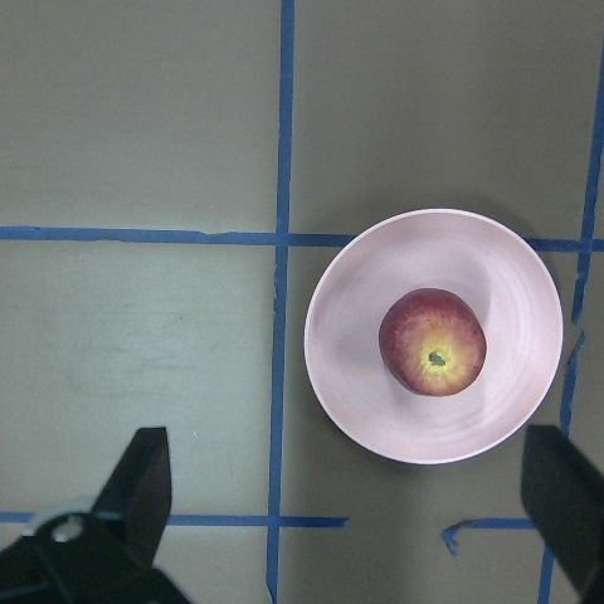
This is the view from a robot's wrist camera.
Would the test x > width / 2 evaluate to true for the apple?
Yes
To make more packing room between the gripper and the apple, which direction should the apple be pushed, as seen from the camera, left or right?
Right
